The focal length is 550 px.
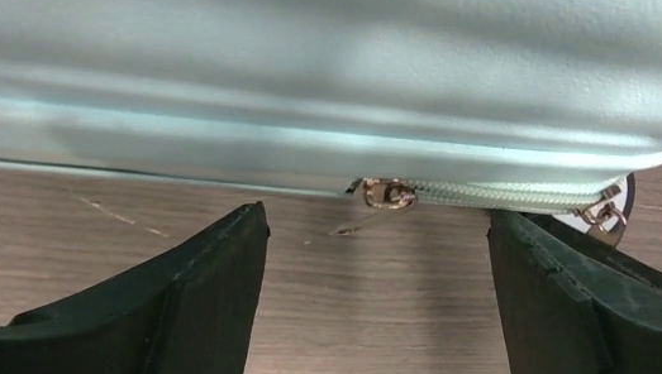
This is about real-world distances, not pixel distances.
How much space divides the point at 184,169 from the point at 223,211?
0.131 metres

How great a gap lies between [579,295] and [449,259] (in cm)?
18.6

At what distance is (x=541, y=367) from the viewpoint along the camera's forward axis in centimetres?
10.1

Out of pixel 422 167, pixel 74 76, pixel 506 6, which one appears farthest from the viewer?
pixel 422 167

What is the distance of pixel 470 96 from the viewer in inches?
3.49

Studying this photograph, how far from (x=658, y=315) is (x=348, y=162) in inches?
2.45

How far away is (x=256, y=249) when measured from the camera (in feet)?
0.471

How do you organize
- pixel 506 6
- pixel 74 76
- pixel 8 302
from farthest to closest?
pixel 8 302 → pixel 74 76 → pixel 506 6

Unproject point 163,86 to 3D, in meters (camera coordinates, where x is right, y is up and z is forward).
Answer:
(-0.027, 0.016, 0.090)

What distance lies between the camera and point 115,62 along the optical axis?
0.083 meters

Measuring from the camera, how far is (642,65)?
0.076 meters

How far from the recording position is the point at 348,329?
0.829ft

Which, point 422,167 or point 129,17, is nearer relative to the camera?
point 129,17

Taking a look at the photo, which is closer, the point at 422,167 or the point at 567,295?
the point at 567,295

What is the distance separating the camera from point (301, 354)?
0.810 ft

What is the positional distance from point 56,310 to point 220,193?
0.515 ft

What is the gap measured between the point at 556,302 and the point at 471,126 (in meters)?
0.035

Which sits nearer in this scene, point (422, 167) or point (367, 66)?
point (367, 66)

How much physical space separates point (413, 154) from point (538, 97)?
0.099ft

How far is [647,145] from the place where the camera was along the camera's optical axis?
106mm

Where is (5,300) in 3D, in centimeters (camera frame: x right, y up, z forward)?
(-12.2, -4.3, 22.2)

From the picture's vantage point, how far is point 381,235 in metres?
0.261

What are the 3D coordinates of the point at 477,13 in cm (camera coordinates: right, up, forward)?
(1.9, 2.3, 6.9)
